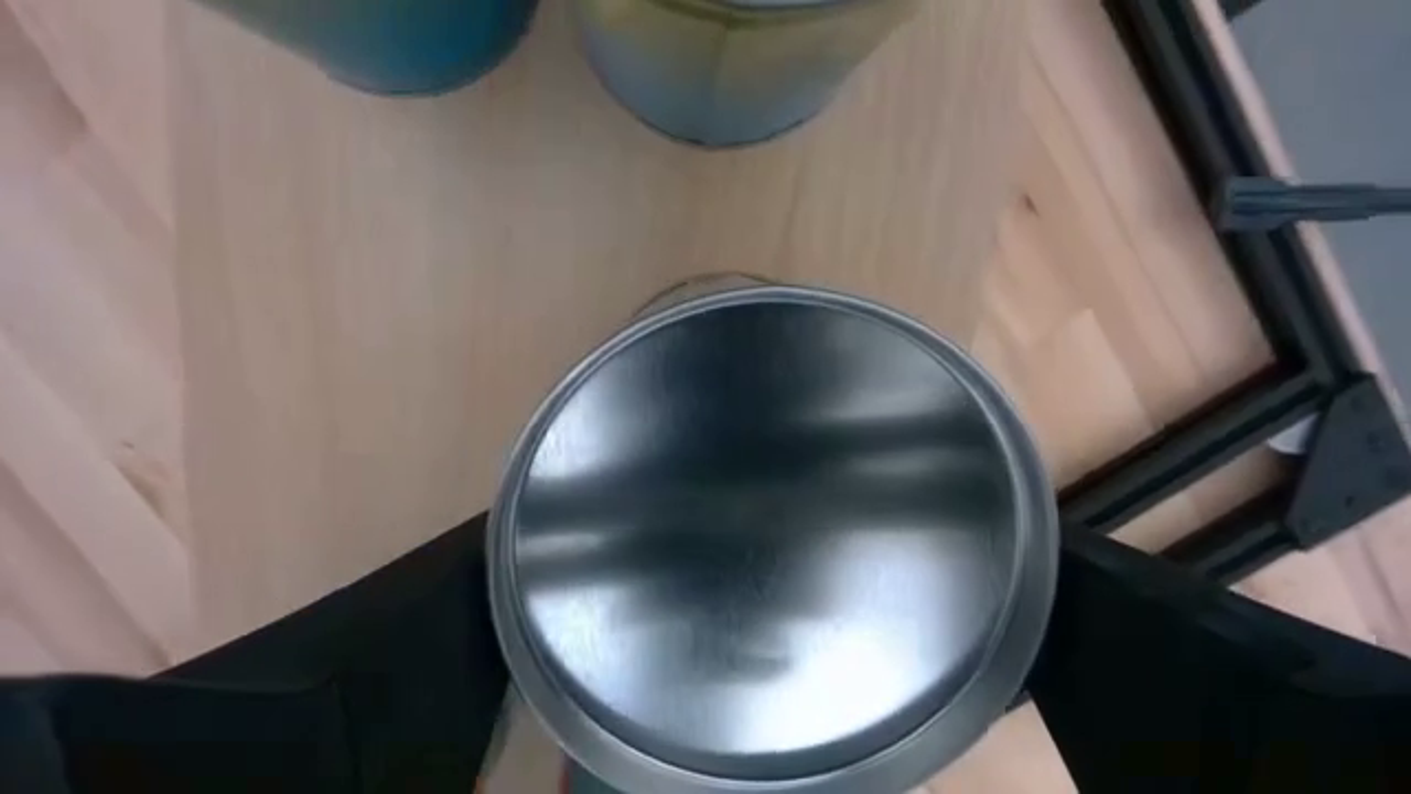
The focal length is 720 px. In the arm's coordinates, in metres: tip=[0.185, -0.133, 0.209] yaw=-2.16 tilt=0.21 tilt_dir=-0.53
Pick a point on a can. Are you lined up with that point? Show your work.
Can: pixel (766, 543)
Where the gripper would land: (772, 525)
Gap right in the image ≈ -0.003 m
Gap up in the image ≈ 0.006 m (measured in the arm's xy plane; from this camera angle, the point appears below the landing spot)
Image right, in the arm's axes = (cos(yaw), sin(yaw)) = (cos(-2.16), sin(-2.16)) = (-0.556, -0.831)
Image up, in the arm's axes = (-sin(yaw), cos(yaw)) = (0.831, -0.556)
Move = gap right × image right + gap up × image up = -0.003 × (-0.556, -0.831) + 0.006 × (0.831, -0.556) = (0.007, -0.001) m
Target = tip + move = (0.185, -0.133) + (0.007, -0.001) = (0.192, -0.134) m
Distance to move = √(0.007² + (-0.001)²) = 0.007 m
Lined up (within 0.02 m)? 0.007 < 0.02, so yes
